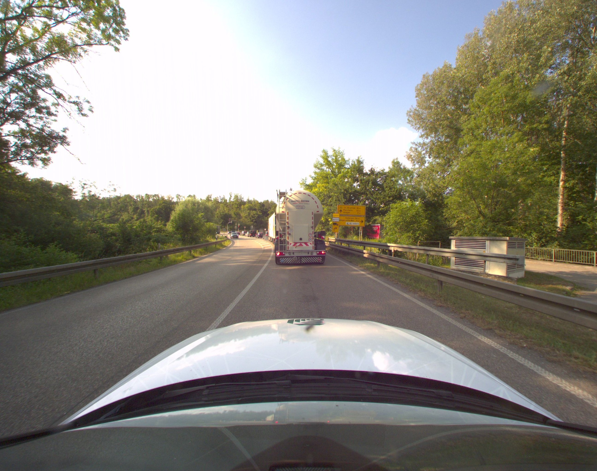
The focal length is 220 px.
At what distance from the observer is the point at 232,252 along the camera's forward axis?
1861 centimetres

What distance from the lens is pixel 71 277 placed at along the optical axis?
275 inches

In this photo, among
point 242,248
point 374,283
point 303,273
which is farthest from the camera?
point 242,248

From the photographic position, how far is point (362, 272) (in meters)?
8.77

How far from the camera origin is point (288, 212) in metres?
11.1

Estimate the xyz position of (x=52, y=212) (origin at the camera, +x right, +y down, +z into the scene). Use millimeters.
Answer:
(-15431, -1329, 13754)

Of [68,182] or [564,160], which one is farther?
[564,160]

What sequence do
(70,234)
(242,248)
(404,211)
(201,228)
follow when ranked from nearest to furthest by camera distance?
(70,234)
(404,211)
(242,248)
(201,228)

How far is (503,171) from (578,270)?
9662 millimetres

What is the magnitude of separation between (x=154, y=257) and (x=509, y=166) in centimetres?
1820

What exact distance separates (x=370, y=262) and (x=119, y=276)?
402 inches

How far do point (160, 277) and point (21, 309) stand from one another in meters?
3.50

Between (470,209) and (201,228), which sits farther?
(201,228)

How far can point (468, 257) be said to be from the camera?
8646 mm

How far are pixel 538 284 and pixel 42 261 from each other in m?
20.1

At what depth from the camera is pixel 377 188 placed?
101 ft

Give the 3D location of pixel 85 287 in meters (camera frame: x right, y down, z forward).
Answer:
(-6.48, 1.56, 6.67)

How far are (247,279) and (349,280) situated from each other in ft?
10.8

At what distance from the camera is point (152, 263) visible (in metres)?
10.7

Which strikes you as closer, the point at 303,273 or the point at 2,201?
the point at 303,273

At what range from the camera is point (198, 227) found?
22.1 m

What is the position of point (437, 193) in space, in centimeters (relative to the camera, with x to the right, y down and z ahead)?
(1871, -564, 3103)

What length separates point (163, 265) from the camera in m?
10.9
